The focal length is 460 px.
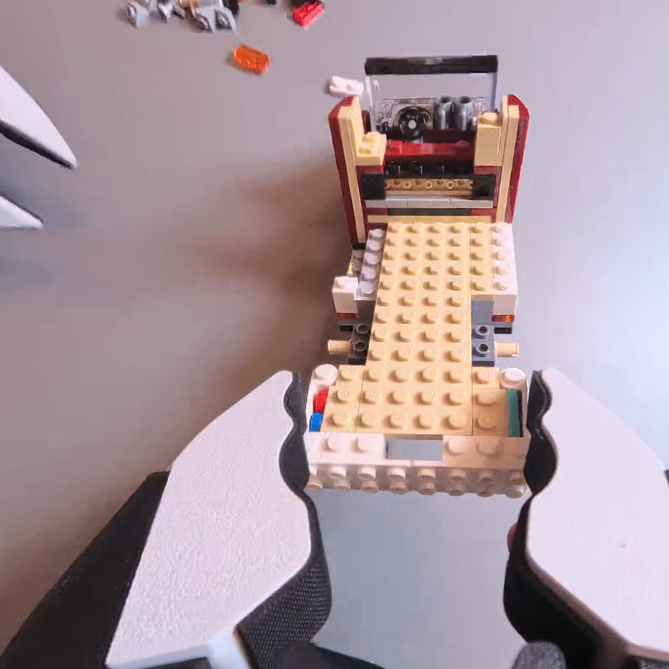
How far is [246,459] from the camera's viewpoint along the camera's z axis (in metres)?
0.095

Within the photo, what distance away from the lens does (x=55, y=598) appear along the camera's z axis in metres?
0.070

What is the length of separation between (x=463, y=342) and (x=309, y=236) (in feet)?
0.416

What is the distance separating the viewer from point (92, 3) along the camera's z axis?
0.304 metres

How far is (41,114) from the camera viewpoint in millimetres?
228

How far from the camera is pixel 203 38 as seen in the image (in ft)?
0.949

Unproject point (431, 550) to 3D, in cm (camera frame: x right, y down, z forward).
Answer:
(4.4, 9.7, 19.1)

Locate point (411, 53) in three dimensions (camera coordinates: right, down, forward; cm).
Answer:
(4.6, -14.8, 27.1)

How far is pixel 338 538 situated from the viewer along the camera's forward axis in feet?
0.655

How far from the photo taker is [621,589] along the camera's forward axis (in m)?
0.056

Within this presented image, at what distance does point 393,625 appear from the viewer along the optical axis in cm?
18.4

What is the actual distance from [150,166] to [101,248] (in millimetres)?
48

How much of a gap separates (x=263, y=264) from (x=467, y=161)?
113mm

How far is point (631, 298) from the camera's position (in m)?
0.213

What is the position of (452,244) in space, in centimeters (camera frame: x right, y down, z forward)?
(4.6, -3.2, 17.4)

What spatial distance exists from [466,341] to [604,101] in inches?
7.70
